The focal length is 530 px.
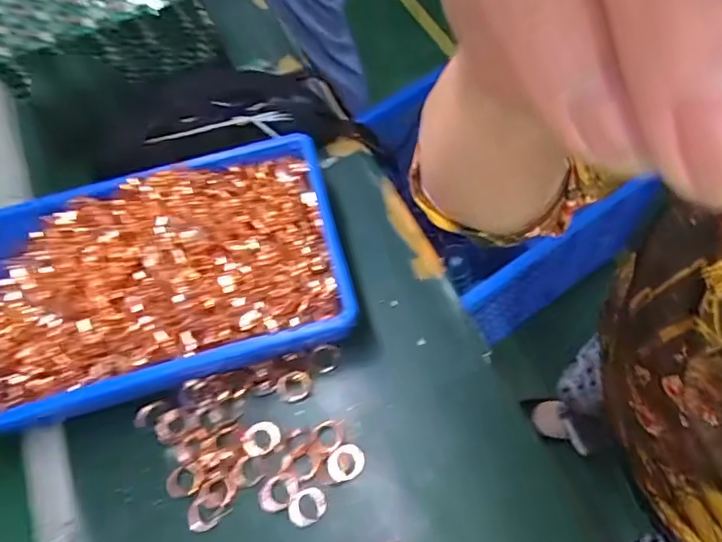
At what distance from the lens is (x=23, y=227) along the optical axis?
58.8cm

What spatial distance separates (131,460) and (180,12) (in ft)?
1.57

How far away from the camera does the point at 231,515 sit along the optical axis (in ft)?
1.55

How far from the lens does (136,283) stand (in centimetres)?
52.0

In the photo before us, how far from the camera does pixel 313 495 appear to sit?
1.549 ft

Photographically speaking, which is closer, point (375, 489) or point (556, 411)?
point (375, 489)

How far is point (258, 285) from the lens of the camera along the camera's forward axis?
0.51 metres

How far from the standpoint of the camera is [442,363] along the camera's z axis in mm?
514

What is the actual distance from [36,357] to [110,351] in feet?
0.21

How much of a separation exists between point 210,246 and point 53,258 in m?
0.15

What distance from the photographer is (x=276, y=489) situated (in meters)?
0.47

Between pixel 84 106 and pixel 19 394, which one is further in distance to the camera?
pixel 84 106

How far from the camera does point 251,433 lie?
0.50 metres

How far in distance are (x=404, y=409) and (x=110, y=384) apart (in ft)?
0.86

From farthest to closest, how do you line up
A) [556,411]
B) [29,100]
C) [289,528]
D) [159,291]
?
[556,411] > [29,100] > [159,291] > [289,528]

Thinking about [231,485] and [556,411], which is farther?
[556,411]

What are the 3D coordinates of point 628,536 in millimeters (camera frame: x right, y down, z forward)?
(460, 456, 904)

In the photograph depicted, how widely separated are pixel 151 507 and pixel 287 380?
0.16 m

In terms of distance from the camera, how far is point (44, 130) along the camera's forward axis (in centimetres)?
62.6

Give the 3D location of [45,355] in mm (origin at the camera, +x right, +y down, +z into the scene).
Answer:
(-285, 77, 506)

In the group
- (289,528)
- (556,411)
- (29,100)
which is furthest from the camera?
(556,411)

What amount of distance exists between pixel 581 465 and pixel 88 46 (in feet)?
3.48

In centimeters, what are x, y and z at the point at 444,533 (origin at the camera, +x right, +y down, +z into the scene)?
(7.1, 21.9, 44.9)
